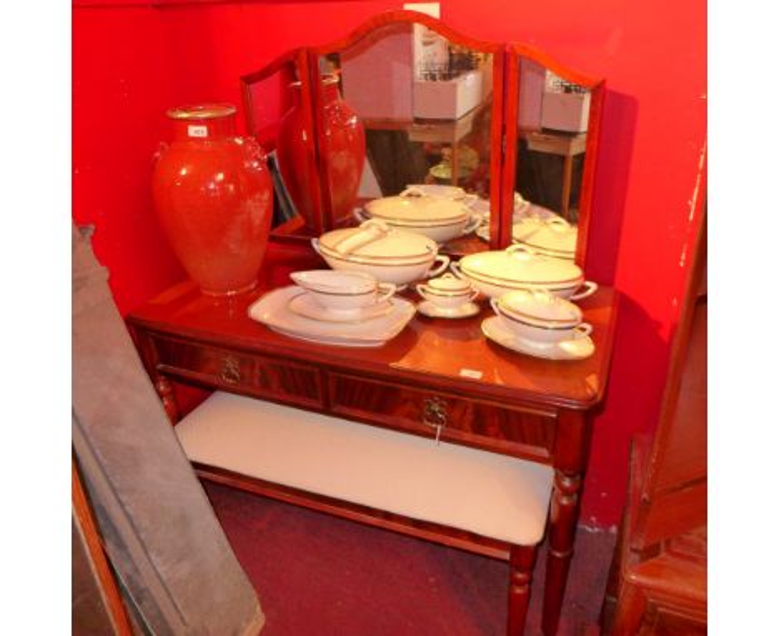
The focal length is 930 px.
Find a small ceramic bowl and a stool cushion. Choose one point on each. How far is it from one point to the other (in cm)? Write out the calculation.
Small ceramic bowl: pixel (343, 288), depth ~ 193.9 cm
Stool cushion: pixel (372, 465), depth ~ 206.1 cm
Difference across the image ~ 39.0 cm
Depth difference = 206.1 - 193.9 = 12.2 cm
Distance = sqrt(difference across the image**2 + depth difference**2) = sqrt(39.0**2 + 12.2**2) = 40.9 cm
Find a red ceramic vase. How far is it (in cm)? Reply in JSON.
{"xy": [213, 198], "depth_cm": 199.2}
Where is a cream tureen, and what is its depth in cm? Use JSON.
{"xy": [523, 273], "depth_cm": 198.1}
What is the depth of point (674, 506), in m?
1.50
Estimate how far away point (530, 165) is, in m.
2.02
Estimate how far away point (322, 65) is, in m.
2.11
